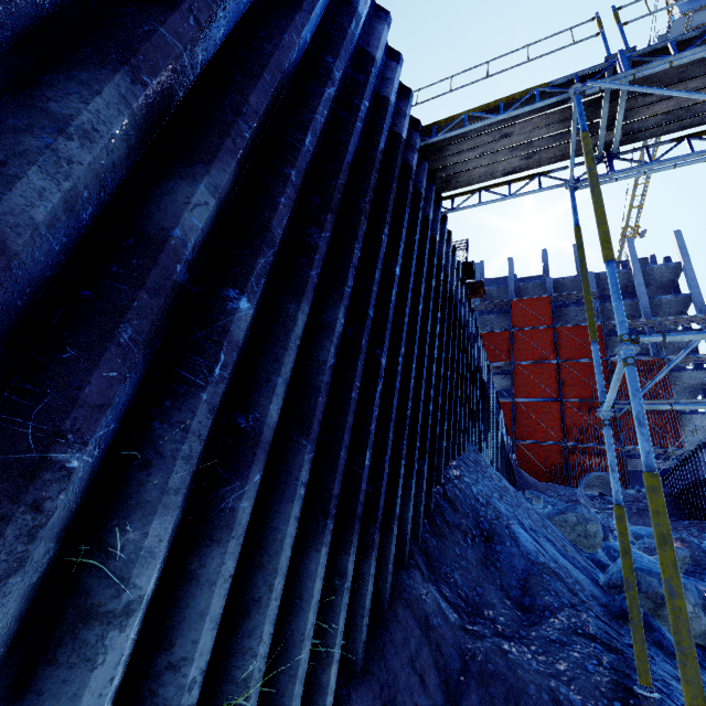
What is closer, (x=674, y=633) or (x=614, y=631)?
(x=674, y=633)

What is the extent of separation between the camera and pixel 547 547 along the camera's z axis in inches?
223

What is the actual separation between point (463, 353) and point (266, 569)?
23.5 ft

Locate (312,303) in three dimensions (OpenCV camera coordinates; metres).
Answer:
(-0.34, -0.42, 2.99)

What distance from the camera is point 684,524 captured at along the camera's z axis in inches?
619

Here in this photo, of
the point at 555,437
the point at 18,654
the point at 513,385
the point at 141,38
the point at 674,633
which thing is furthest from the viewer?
the point at 513,385

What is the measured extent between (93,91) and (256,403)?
1.64m

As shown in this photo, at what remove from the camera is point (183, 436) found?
1.69 m

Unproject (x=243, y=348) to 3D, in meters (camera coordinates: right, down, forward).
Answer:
(-0.70, -0.03, 2.24)

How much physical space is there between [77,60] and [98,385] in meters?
1.34

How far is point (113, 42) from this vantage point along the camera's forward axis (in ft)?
5.09

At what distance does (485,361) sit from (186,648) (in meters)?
11.6

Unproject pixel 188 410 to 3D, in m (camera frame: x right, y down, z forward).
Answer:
(-0.81, 0.29, 1.74)

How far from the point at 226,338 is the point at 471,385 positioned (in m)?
8.12

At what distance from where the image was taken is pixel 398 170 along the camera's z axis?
4.77 meters

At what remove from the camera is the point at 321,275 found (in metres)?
3.14

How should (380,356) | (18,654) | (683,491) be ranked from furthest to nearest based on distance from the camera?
(683,491), (380,356), (18,654)

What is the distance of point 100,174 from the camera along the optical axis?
147 centimetres

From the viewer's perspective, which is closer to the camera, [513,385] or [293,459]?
[293,459]

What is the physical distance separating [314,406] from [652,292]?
166 ft

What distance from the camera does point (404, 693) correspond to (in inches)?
119

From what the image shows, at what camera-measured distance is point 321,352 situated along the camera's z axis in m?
2.89
